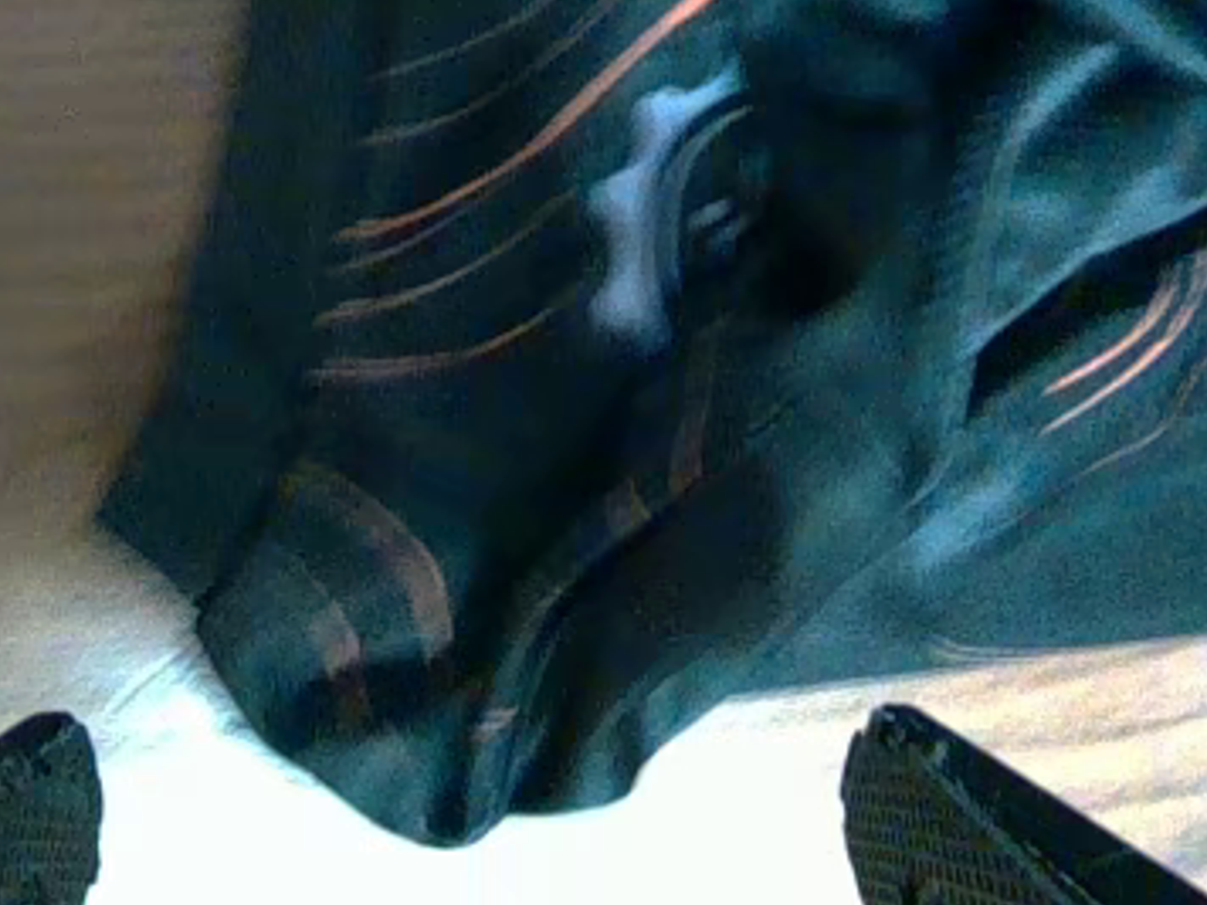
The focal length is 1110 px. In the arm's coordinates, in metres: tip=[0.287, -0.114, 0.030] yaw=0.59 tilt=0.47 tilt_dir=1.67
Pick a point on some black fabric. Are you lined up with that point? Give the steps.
Black fabric: pixel (1090, 374)
Going straight down, the gripper lands at: (398, 650)
Gap right in the picture ~ 0.091 m
Gap up in the picture ~ 0.033 m
Picture right, in the arm's axes = (cos(yaw), sin(yaw)) = (cos(0.59), sin(0.59)) = (0.831, 0.556)
Picture up, in the arm's axes = (-sin(yaw), cos(yaw)) = (-0.556, 0.831)
Move = gap right * picture right + gap up * picture up = 0.091 * (0.831, 0.556) + 0.033 * (-0.556, 0.831) = (0.057, 0.078) m
Goal = tip + move = (0.287, -0.114) + (0.057, 0.078) = (0.344, -0.036) m
Distance to move = sqrt(0.057**2 + 0.078**2) = 0.097 m
Lined up (within 0.02 m)? 0.097 >= 0.02, so no
